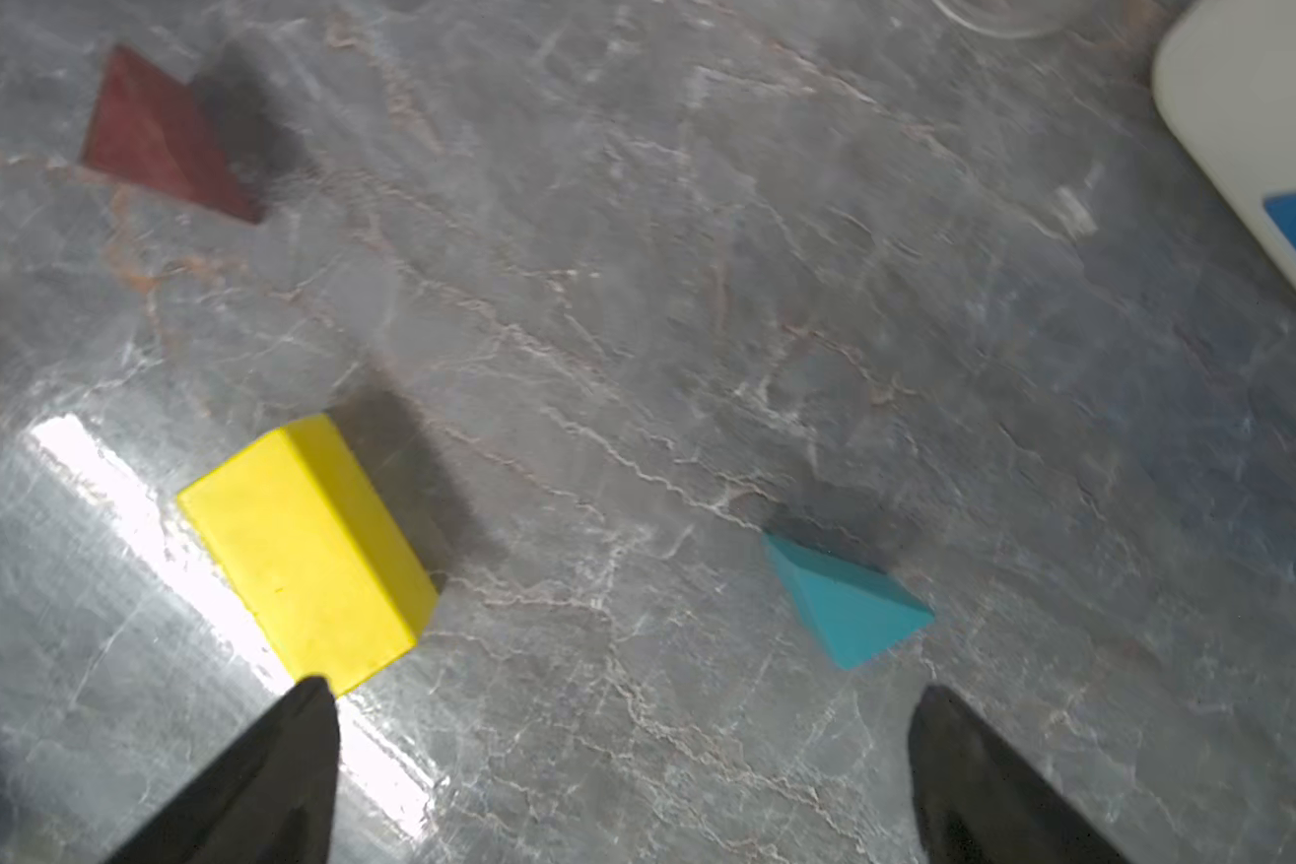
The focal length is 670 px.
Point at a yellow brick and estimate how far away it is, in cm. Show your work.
Pixel: (310, 550)
Edges: (245, 449), (388, 663)
Size in the image = √((388 − 245)² + (663 − 449)²) = 257 px
Real size ≈ 5.8 cm
Distance from the camera = focal length × real size ÷ size in the image = 670 × 5.8 ÷ 257 = 15.1 cm
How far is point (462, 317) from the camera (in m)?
0.190
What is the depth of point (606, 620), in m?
0.193
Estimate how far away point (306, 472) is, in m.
0.158
